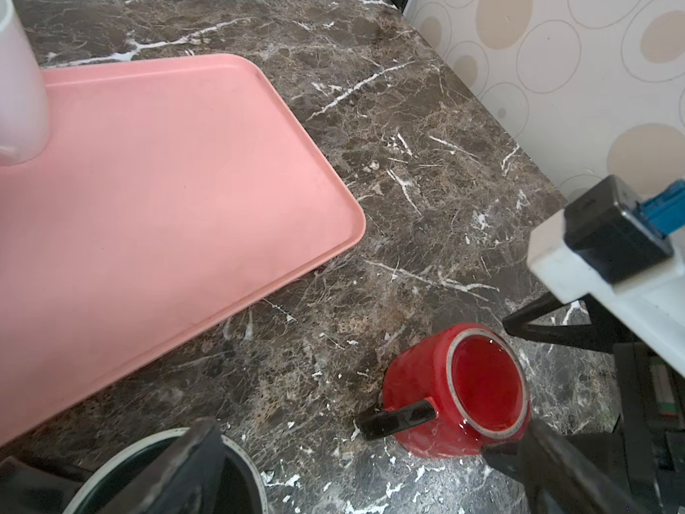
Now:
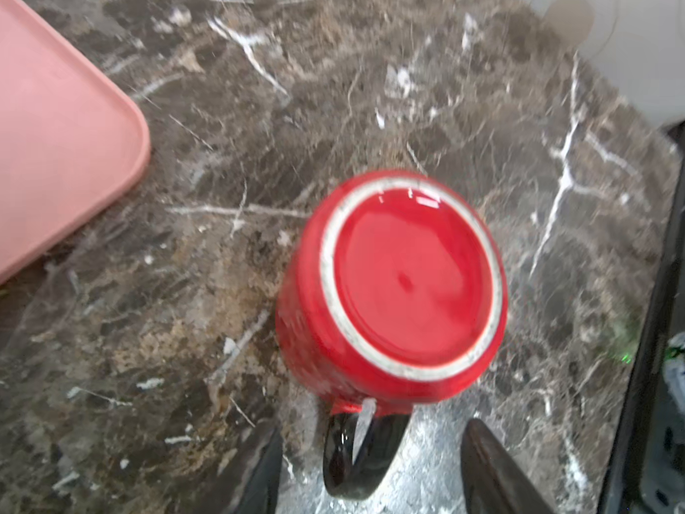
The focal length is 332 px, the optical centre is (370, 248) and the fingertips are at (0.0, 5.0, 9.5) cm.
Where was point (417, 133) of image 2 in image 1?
[487, 251]
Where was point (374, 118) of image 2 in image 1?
[464, 238]
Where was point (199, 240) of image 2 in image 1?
[376, 279]
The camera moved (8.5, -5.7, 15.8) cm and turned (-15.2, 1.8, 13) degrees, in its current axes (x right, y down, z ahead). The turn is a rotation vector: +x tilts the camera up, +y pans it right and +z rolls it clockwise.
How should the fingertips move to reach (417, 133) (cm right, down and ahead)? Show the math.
In image 1: (487, 251)
Lens distortion: small
Corrected for the turn = (487, 251) rotated by (15.2, -1.8, -13) degrees = (468, 136)
Shift in x = 468 - 417 = 51 px
Pixels from centre = 468 - 370 = 98 px
Depth = (focal length · move right - pixels from centre · move ahead) / shift = (332 · 8.5 - 98 · 15.8) / 51 = (2822 - 1548.4) / 51 = 1273.6 / 51 = 25.0 cm
Right of the camera ≈ 3.5 cm
Down from the camera ≈ -8.1 cm
Offset = (right, down, depth) - fingertips = (3.5, -8.1, 25.0) - (0.0, 5.0, 9.5) = (3.5, -13.1, 15.5) cm
Between the fingers? no
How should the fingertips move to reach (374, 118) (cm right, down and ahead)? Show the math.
In image 1: (464, 238)
Lens distortion: small
Corrected for the turn = (464, 238) rotated by (15.2, -1.8, -13) degrees = (442, 127)
Shift in x = 442 - 374 = 68 px
Pixels from centre = 442 - 370 = 72 px
Depth = (focal length · move right - pixels from centre · move ahead) / shift = (332 · 8.5 - 72 · 15.8) / 68 = (2822 - 1137.6) / 68 = 1684.4 / 68 = 24.8 cm
Right of the camera ≈ 0.3 cm
Down from the camera ≈ -9.0 cm
Offset = (right, down, depth) - fingertips = (0.3, -9.0, 24.8) - (0.0, 5.0, 9.5) = (0.3, -14.0, 15.3) cm
Between the fingers? no
